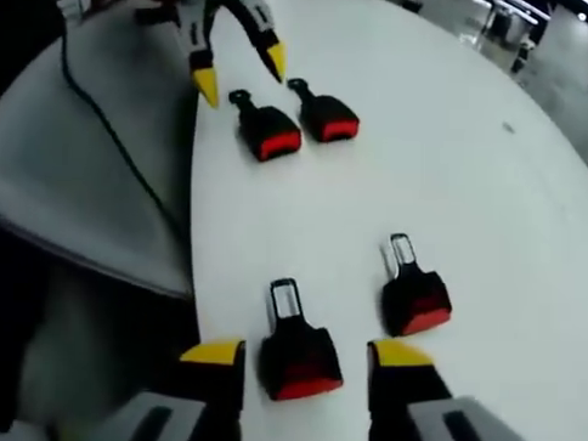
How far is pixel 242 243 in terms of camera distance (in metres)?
0.21

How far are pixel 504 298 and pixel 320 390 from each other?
219 millimetres

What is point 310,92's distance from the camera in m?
0.33

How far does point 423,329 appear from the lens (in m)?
0.17

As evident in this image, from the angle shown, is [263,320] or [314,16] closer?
[263,320]

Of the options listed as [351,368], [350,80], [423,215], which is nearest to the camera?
[351,368]

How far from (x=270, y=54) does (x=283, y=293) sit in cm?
23.8

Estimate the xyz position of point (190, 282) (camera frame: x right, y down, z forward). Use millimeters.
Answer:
(-90, 53, 204)

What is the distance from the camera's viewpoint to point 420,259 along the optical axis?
216 millimetres

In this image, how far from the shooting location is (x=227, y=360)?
83 mm

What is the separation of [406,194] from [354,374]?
7.28 inches

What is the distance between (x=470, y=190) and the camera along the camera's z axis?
0.27 metres

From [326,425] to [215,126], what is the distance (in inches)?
12.89

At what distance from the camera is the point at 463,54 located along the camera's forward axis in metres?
0.69

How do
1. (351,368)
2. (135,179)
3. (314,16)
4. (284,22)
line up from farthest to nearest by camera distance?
(314,16) > (284,22) > (135,179) > (351,368)

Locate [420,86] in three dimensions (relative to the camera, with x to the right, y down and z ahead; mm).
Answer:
(247, -264, 409)

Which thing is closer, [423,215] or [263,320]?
[263,320]

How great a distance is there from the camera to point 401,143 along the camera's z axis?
299 mm

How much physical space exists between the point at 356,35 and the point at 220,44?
35.8cm

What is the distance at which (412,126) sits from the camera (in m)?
0.32

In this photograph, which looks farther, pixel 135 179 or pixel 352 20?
pixel 352 20

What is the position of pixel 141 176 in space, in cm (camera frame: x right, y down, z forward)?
(-13.5, -4.0, 19.7)

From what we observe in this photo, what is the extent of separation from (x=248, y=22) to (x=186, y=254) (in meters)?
0.25
